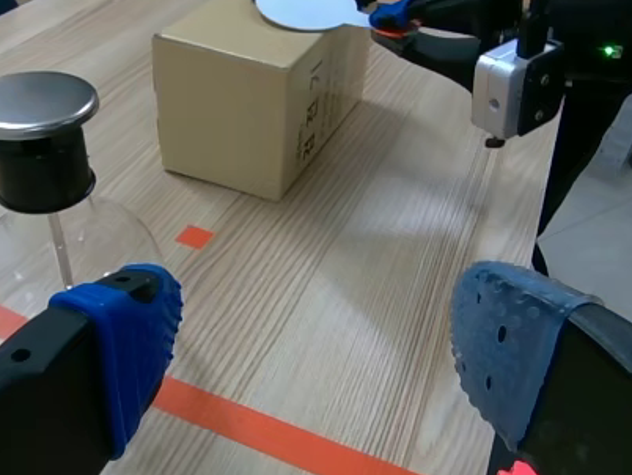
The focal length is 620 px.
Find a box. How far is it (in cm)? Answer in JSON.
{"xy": [253, 95], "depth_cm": 39.4}
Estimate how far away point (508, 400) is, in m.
0.116
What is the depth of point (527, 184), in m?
0.458
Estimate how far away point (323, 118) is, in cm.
46.5
